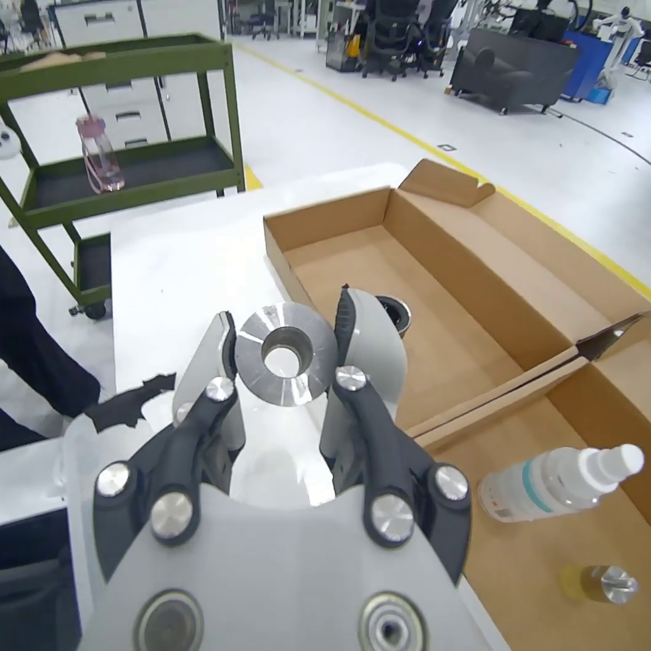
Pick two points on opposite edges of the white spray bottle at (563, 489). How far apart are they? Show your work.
True span ~ 3.9 cm
Endpoints: (555, 449), (568, 514)
Span in pixels = sqrt((568 - 555)**2 + (514 - 449)**2) = 66 px
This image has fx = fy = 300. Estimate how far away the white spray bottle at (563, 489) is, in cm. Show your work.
Depth = focal length * true span / span in pixels = 300 * 3.9 / 66 = 17.7 cm
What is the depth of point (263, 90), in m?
3.348
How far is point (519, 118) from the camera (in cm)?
268.9
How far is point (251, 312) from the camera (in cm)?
38.8
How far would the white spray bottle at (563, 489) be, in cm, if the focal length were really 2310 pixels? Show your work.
Depth = focal length * true span / span in pixels = 2310 * 3.9 / 66 = 136.5 cm
